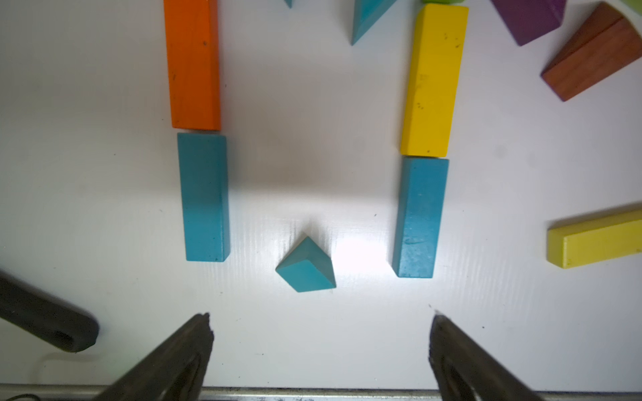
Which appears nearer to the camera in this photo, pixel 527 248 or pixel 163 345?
pixel 163 345

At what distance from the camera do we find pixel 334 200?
181 mm

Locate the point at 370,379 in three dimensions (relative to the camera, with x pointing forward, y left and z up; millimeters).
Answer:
(216, -49, -162)

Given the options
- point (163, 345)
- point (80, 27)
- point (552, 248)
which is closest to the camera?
point (163, 345)

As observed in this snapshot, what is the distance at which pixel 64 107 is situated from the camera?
0.162 metres

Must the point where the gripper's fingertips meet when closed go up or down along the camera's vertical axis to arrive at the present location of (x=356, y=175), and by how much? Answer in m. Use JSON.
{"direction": "up", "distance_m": 0.068}

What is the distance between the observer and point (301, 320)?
202 mm

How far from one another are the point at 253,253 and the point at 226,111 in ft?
0.350

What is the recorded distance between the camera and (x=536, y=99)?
170mm

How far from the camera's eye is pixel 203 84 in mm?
149

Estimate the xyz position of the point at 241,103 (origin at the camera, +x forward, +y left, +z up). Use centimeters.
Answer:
(16.5, 5.8, 6.6)

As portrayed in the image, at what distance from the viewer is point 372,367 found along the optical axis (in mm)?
213

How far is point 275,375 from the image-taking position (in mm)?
212

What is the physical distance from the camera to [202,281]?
19.2cm

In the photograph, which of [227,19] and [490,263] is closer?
[227,19]

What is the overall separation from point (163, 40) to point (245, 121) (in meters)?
0.073

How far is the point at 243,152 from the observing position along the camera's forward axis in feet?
0.563

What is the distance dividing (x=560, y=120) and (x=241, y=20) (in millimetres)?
248

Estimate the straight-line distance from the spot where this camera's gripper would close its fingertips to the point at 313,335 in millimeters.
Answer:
128

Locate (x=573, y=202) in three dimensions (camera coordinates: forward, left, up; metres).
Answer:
(0.186, -0.211, -0.002)

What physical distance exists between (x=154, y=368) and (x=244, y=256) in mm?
123

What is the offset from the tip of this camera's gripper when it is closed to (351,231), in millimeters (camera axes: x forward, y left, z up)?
(91, -26, 25)

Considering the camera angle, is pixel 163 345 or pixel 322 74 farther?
pixel 322 74

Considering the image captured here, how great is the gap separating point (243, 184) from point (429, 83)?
15.1 centimetres

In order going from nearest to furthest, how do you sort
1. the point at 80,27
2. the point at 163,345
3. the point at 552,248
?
the point at 163,345 < the point at 80,27 < the point at 552,248

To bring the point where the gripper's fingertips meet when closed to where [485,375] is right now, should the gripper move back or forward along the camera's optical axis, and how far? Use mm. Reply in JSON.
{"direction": "back", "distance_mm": 31}

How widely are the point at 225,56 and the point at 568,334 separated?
37.5cm
